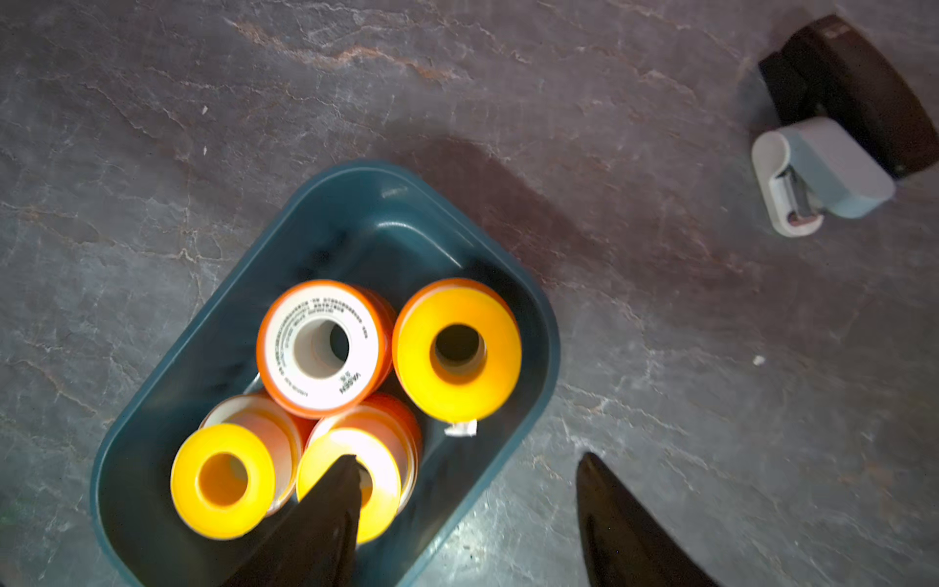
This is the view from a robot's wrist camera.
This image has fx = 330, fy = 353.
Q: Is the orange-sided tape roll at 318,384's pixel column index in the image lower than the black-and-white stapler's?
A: yes
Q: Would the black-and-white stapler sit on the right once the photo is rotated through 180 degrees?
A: no
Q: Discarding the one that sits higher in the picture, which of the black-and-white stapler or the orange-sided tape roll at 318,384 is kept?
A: the orange-sided tape roll
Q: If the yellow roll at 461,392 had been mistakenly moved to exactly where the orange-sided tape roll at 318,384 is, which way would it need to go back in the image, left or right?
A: right
